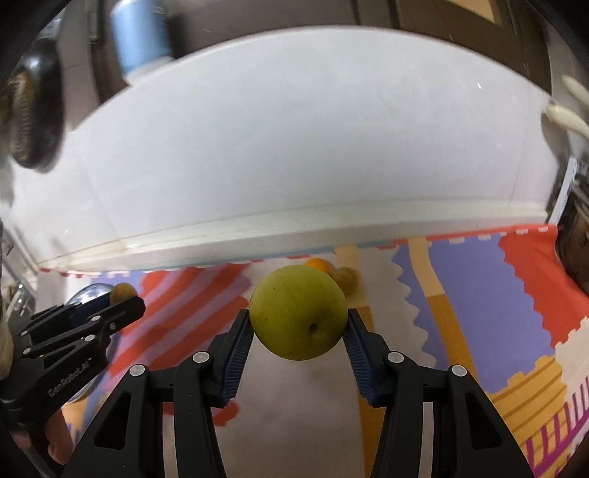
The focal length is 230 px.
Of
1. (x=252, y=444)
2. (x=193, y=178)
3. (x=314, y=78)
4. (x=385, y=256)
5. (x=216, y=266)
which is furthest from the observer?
(x=216, y=266)

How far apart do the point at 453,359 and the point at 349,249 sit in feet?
0.534

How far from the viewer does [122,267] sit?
0.938ft

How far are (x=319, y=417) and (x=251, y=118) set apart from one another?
25.8 centimetres

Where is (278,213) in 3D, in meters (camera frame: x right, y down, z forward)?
(-0.021, -0.044, 0.248)

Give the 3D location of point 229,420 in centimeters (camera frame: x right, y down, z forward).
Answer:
(-5.6, 13.7, 14.3)

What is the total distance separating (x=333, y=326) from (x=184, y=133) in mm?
214

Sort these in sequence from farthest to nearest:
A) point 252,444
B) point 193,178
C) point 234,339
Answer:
1. point 193,178
2. point 252,444
3. point 234,339

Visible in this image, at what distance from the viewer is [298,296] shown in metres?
0.096

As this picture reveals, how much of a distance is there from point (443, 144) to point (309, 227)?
178 millimetres

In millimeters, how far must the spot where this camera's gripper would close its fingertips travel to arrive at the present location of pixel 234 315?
120

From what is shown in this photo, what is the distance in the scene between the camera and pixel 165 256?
0.271 meters

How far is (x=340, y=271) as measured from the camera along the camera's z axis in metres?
0.220

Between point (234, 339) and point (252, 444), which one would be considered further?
point (252, 444)

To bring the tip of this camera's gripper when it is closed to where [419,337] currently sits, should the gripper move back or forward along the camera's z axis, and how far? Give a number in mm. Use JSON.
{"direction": "forward", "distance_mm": 46}

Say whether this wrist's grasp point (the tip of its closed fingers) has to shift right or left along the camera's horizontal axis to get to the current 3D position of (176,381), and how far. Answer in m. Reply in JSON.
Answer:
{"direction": "left", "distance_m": 0.042}

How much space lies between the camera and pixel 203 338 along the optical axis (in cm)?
20.5

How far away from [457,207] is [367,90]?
0.585 feet

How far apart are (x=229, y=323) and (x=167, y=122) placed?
0.706ft

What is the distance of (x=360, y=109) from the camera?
16.9cm

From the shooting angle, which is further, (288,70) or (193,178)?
(193,178)

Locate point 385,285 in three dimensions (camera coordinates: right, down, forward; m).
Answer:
(0.092, 0.034, 0.224)

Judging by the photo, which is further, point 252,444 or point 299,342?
point 252,444

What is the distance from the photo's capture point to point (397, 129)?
179 mm

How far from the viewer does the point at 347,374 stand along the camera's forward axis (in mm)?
165

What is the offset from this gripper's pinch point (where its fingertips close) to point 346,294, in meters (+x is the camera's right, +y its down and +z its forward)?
(0.048, 0.005, 0.093)

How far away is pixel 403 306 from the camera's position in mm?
203
